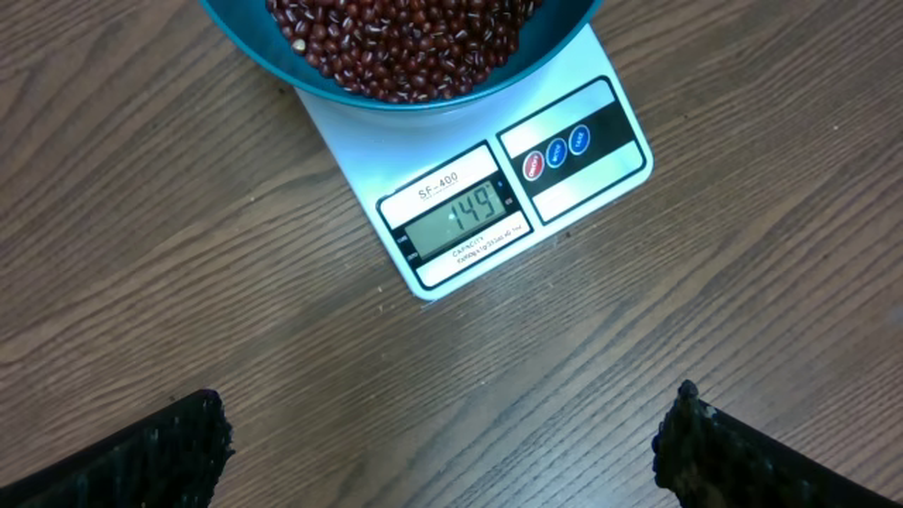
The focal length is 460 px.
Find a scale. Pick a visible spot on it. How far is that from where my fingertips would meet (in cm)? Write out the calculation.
Where the fingertips would meet: pixel (449, 418), depth ≈ 9.5 cm
Scale: pixel (477, 175), depth ≈ 24.2 cm
Ahead = object depth - fingertip depth = 24.2 - 9.5 = 14.7 cm
Right of the fingertips ≈ 1.4 cm
Down from the fingertips ≈ -7.6 cm
Straight-line distance = √(ahead² + right² + down²) = √(14.7² + 1.4² + (-7.6)²) = 16.6 cm
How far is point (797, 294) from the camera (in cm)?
27.2
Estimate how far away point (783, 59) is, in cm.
26.8
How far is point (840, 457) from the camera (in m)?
0.275
